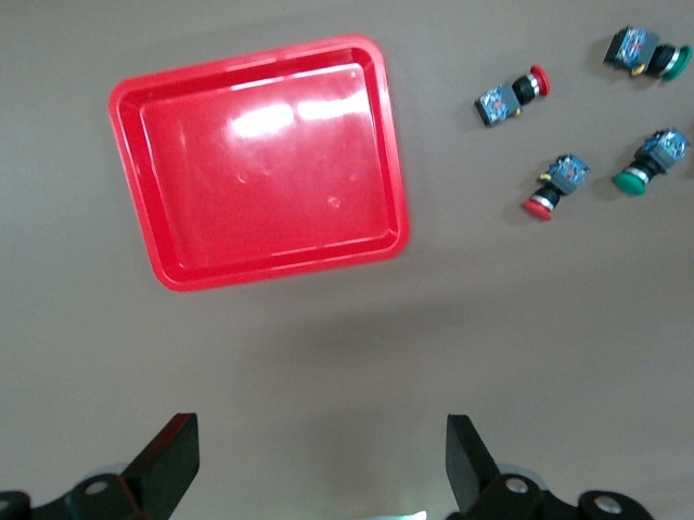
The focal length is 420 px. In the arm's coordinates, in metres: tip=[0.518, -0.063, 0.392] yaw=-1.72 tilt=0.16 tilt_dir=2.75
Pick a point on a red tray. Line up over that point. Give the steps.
Red tray: pixel (261, 174)
Going straight down, the gripper lands at: (353, 238)
Error right in the image ≈ -0.115 m
Error up in the image ≈ 0.084 m
Image right, in the arm's axes = (cos(yaw), sin(yaw)) = (cos(-1.72), sin(-1.72)) = (-0.149, -0.989)
Image up, in the arm's axes = (-sin(yaw), cos(yaw)) = (0.989, -0.149)
Move = error right × image right + error up × image up = -0.115 × (-0.149, -0.989) + 0.084 × (0.989, -0.149) = (0.100, 0.101) m
Target = tip + move = (0.518, -0.063) + (0.100, 0.101) = (0.618, 0.038) m
Distance to move = √(0.100² + 0.101²) = 0.142 m
Already lined up (within 0.02 m)? 0.142 ≥ 0.02, so no
